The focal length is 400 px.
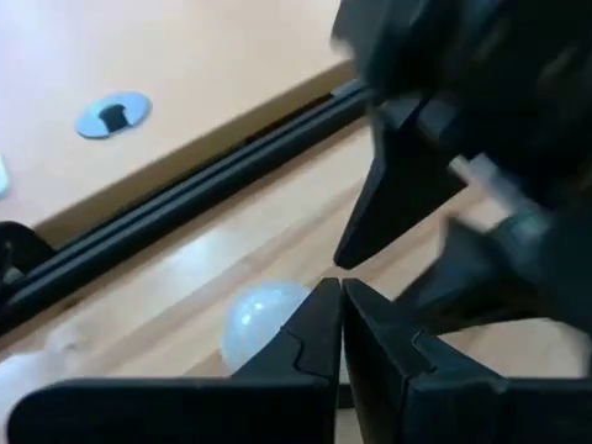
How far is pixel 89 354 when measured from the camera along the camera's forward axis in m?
0.249

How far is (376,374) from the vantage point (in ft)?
0.234

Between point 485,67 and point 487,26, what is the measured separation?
0.45 inches

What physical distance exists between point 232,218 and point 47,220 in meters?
0.153

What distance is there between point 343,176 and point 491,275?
20.7 centimetres

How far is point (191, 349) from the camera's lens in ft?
0.789

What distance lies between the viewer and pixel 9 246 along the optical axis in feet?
0.940

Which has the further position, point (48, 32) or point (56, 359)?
point (48, 32)

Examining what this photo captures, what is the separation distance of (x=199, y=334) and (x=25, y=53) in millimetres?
515

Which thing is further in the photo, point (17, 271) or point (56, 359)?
point (17, 271)

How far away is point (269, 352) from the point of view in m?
0.064

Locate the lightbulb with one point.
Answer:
(262, 313)

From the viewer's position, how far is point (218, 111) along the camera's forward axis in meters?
0.385

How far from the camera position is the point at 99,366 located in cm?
24.2

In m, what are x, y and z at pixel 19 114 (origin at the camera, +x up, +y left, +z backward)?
(0.117, 0.300, -0.436)

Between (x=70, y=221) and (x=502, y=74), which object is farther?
(x=70, y=221)

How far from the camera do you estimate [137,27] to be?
54.5cm

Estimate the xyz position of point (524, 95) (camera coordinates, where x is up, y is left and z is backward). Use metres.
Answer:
(0.033, -0.061, -0.104)
